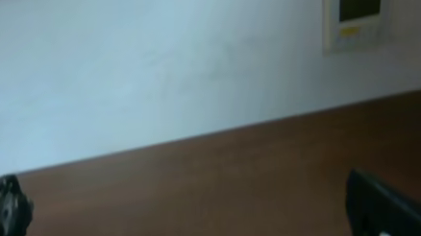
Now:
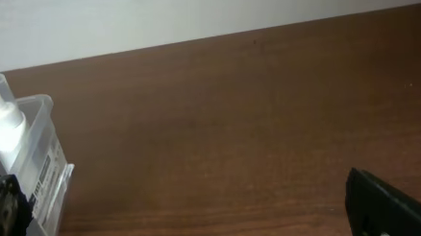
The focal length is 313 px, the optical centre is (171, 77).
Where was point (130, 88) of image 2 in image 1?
[120, 201]
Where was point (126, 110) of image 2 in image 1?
[119, 230]
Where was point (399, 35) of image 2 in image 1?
[350, 139]
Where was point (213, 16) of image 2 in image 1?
[192, 119]
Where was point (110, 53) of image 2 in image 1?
[98, 154]
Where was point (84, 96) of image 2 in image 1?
[77, 211]
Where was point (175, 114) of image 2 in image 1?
[164, 235]
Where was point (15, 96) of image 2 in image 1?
hidden
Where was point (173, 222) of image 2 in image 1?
out of view
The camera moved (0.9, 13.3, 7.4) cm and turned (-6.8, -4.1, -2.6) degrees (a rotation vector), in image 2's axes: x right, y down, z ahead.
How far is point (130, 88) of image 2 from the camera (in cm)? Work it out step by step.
In image 1: (120, 201)
Lens distortion: small
Without the rotation = (120, 201) rotated by (6.8, 4.1, 2.6) degrees = (140, 157)
Parallax in y = 157 − 88 = 69 px
Pixels from centre = 157 − 77 = 80 px
Depth = (focal length × move down − pixels from centre × move ahead) / parallax = (313 × 13.3 − 80 × 7.4) / 69 = (4162.9 − 592) / 69 = 3570.9 / 69 = 51.8 cm
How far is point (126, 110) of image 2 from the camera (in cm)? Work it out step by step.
In image 1: (119, 230)
Lens distortion: small
Without the rotation = (119, 230) rotated by (6.8, 4.1, 2.6) degrees = (138, 183)
Parallax in y = 183 − 110 = 73 px
Pixels from centre = 183 − 77 = 106 px
Depth = (focal length × move down − pixels from centre × move ahead) / parallax = (313 × 13.3 − 106 × 7.4) / 73 = (4162.9 − 784.4) / 73 = 3378.5 / 73 = 46.3 cm
